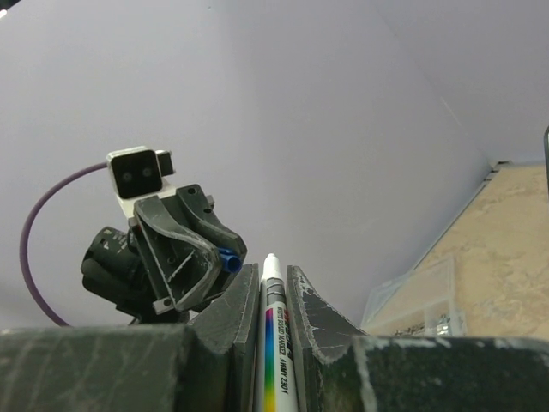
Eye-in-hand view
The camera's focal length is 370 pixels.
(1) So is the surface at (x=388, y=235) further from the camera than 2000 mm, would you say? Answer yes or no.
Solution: no
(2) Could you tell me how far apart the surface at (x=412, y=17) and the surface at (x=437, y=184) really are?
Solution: 37.6 cm
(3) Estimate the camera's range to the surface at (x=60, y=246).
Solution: 69.4 cm
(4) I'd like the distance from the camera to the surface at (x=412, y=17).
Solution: 77.5 cm
